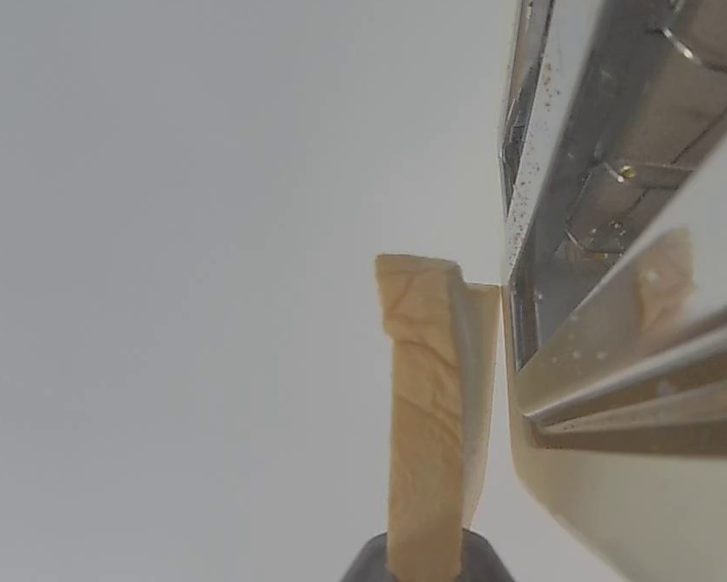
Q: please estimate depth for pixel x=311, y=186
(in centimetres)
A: ~22.7 cm
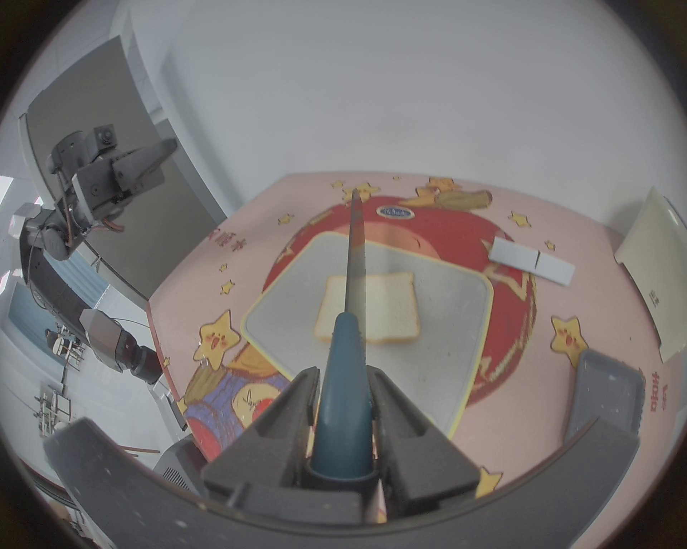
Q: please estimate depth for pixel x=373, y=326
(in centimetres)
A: ~17.7 cm
